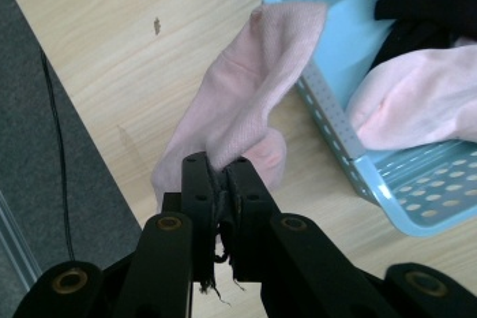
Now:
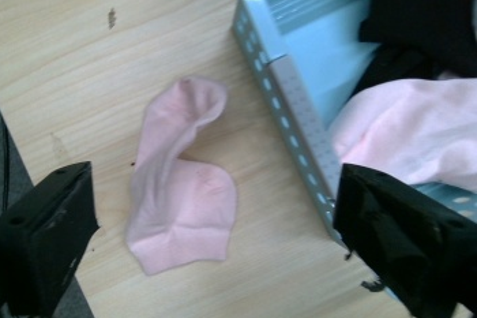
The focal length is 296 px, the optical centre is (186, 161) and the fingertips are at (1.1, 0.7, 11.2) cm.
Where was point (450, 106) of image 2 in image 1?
[461, 70]
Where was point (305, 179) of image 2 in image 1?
[331, 146]
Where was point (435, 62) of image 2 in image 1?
[451, 29]
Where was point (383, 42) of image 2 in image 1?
[398, 18]
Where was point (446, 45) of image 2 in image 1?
[459, 14]
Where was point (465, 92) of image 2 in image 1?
[475, 56]
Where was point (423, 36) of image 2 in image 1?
[435, 8]
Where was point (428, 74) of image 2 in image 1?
[445, 41]
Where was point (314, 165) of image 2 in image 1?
[333, 133]
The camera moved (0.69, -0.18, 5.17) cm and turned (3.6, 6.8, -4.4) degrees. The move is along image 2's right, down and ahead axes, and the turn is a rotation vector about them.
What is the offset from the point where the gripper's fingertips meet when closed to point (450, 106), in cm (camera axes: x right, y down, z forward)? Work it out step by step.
Match in image 1: (461, 70)
Lens distortion: small
Without the rotation = (461, 70) rotated by (-3.6, -6.8, 4.4) degrees = (403, 115)
Shift in x = 403 - 450 = -47 px
Pixels from centre = 403 - 186 = 217 px
Depth = (focal length * move right - pixels from centre * move ahead) / shift = (296 * 0.69 - 217 * 5.17) / (-47) = (204.24 - 1121.89) / (-47) = -917.65 / (-47) = 19.5 cm
Right of the camera: about 17.6 cm
Down from the camera: about -3.7 cm
Offset = (right, down, depth) - fingertips = (17.6, -3.7, 19.5) - (1.1, 0.7, 11.2) = (16.5, -4.4, 8.3) cm
Would closing now pinch that exact spot? no
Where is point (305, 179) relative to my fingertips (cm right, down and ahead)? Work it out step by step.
Match in image 1: (331, 146)
Lens distortion: small
Without the rotation = (331, 146) rotated by (-3.6, -6.8, 4.4) degrees = (290, 174)
Shift in x = 290 - 305 = -15 px
Pixels from centre = 290 - 186 = 104 px
Depth = (focal length * move right - pixels from centre * move ahead) / shift = (296 * 0.69 - 104 * 5.17) / (-15) = (204.24 - 537.68) / (-15) = -333.44 / (-15) = 22.2 cm
Right of the camera = (x - centre x) * depth / focal length = (305 - 186) * 22.2 / 296 = 8.9 cm
Down from the camera = (y - centre y) * depth / focal length = (179 - 161) * 22.2 / 296 = 1.3 cm
Offset = (right, down, depth) - fingertips = (8.9, 1.3, 22.2) - (1.1, 0.7, 11.2) = (7.8, 0.6, 11.0) cm
Would closing now pinch that exact spot? no
